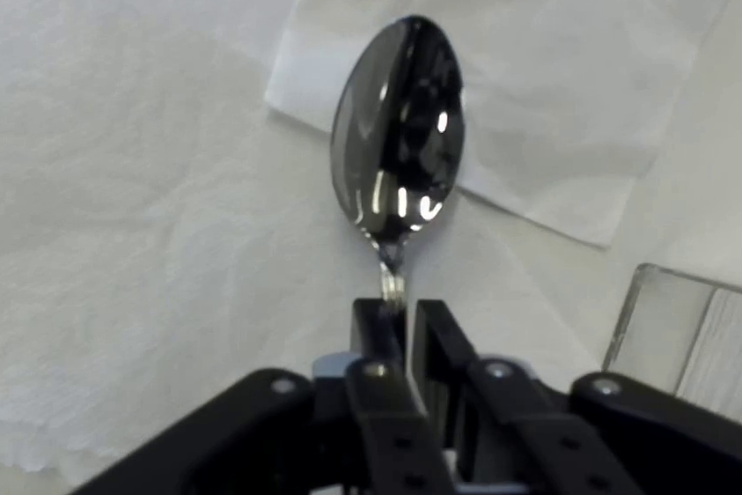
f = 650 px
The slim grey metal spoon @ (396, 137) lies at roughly 16 centimeters from the camera.
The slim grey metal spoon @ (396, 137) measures 3 centimeters across.
